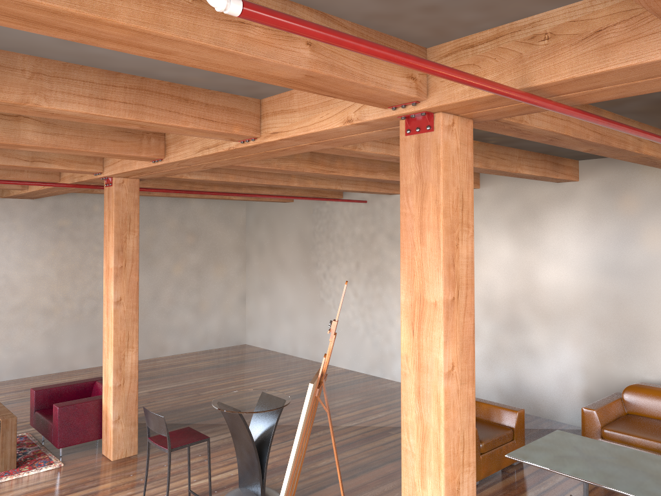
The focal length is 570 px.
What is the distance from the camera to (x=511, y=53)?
8.42 ft

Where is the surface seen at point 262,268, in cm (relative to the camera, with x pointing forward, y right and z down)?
(1246, -148, 103)

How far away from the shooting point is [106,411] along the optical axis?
6306 mm

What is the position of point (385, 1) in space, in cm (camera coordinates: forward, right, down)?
(234, 23, -90)

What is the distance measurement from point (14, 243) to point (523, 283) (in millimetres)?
8312

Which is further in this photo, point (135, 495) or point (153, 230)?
point (153, 230)

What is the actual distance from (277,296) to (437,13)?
32.8 feet

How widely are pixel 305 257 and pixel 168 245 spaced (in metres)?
2.82

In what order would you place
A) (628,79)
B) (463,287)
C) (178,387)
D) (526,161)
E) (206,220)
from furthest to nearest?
(206,220) > (178,387) > (526,161) > (463,287) > (628,79)

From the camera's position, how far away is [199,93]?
145 inches

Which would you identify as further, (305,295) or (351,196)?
(305,295)

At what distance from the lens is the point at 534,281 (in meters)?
7.76

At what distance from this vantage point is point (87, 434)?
6343 millimetres

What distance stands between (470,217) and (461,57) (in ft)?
2.85

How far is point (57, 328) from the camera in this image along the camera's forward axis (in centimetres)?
1022

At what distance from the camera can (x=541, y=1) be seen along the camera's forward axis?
2.34m

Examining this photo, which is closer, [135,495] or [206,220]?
[135,495]

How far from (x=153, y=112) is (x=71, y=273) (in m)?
7.99

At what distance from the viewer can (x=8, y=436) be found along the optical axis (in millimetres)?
5917

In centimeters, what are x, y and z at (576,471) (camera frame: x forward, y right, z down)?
(453, 195, 198)

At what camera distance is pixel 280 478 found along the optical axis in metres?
5.73

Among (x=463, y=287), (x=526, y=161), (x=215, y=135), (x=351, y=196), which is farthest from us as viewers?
(x=351, y=196)

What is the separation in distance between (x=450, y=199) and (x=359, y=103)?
0.70 m
